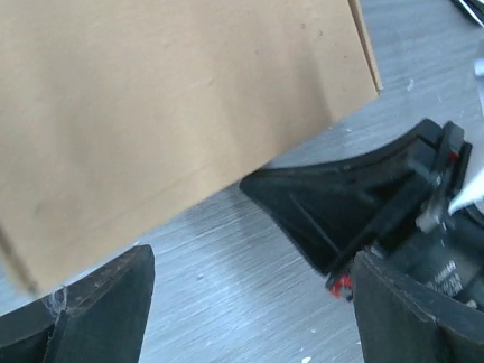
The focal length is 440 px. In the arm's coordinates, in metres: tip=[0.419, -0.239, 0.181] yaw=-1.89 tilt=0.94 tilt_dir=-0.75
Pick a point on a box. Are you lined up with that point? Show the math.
Box: pixel (142, 77)
Spot straight below the gripper: (155, 223)
Offset right in the image ≈ -0.007 m
Offset up in the image ≈ 0.077 m
Image right, in the arm's axes = (cos(yaw), sin(yaw)) = (cos(-1.89), sin(-1.89)) = (-0.314, -0.949)
Image up, in the arm's axes = (-sin(yaw), cos(yaw)) = (0.949, -0.314)
Move = offset right × image right + offset up × image up = -0.007 × (-0.314, -0.949) + 0.077 × (0.949, -0.314) = (0.075, -0.018) m
New position = tip + move = (0.419, -0.239) + (0.075, -0.018) = (0.494, -0.257) m
Length of the move = √(0.075² + (-0.018)²) = 0.077 m
Lined up (within 0.02 m)? 0.077 ≥ 0.02, so no
